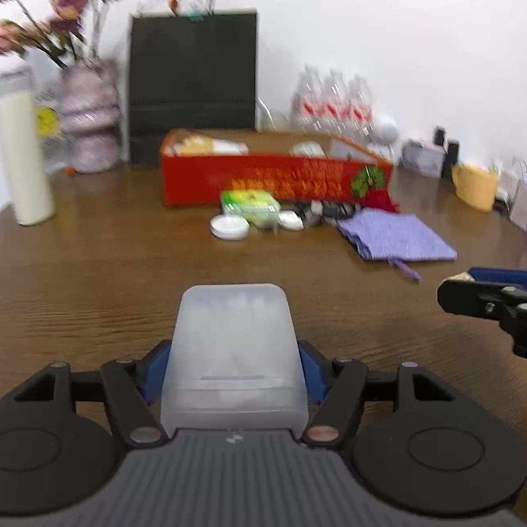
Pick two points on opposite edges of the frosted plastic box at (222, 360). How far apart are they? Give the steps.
Actual size: about 5.5 cm
Opposite edges: (168, 360), (300, 360)
Size in pixels = 300 - 168 = 132 px
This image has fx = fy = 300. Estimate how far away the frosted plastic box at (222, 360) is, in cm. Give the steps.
Distance from the camera = focal length * actual size / size in pixels = 300 * 5.5 / 132 = 12.5 cm
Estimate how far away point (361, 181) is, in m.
0.40
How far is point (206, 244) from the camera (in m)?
0.31
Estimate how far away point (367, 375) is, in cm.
8.9
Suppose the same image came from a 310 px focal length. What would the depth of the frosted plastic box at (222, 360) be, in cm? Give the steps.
Distance from the camera = focal length * actual size / size in pixels = 310 * 5.5 / 132 = 12.9 cm
